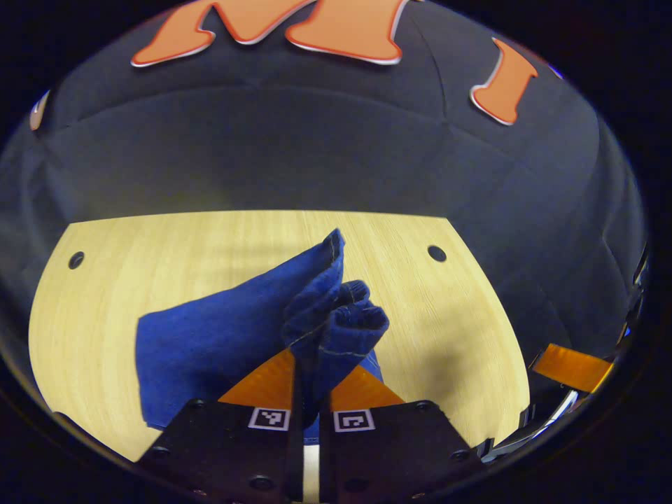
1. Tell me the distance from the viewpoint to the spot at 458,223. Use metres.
roughly 0.585 meters
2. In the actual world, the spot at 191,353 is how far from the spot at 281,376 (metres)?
roughly 0.206 meters
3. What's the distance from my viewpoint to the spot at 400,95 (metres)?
roughly 0.252 meters
